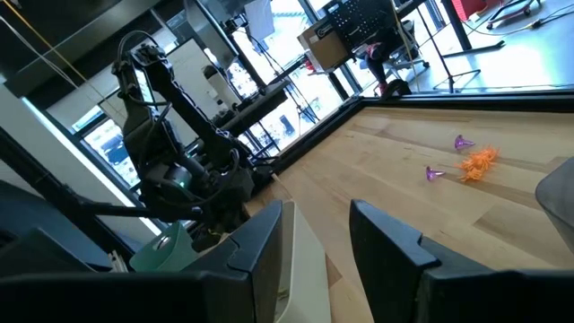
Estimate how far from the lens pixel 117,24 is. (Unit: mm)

3322mm

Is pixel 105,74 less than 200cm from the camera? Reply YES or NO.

NO

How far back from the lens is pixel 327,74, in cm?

255.0cm

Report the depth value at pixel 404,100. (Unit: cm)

63.0cm

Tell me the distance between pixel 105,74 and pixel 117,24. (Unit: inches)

23.4in

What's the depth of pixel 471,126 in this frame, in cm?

42.4cm

